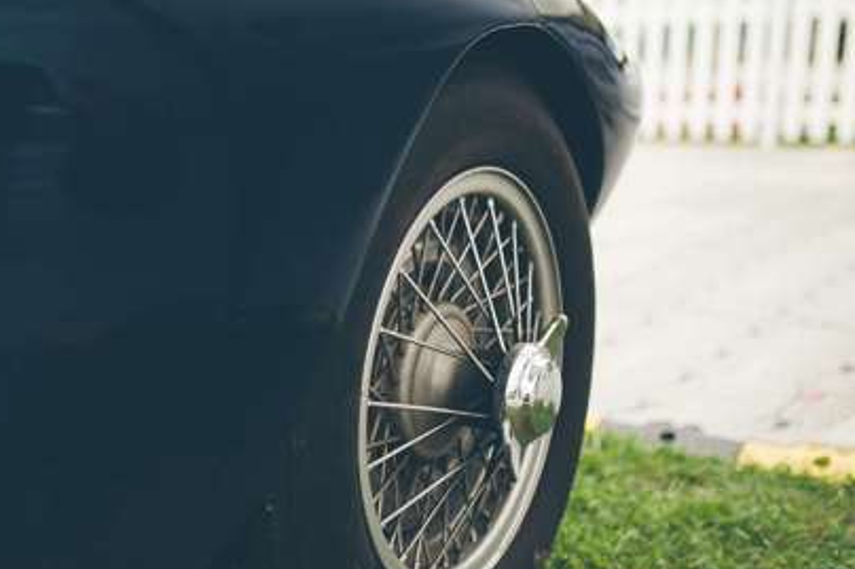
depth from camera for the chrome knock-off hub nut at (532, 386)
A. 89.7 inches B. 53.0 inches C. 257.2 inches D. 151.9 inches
A
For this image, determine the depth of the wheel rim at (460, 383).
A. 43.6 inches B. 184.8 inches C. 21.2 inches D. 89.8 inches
D
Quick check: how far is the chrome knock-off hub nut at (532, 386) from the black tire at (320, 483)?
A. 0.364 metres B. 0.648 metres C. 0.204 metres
A
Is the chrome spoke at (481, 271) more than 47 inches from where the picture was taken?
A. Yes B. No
A
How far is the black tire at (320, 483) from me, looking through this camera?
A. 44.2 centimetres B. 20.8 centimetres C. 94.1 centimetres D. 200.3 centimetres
D
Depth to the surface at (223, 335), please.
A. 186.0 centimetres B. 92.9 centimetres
A
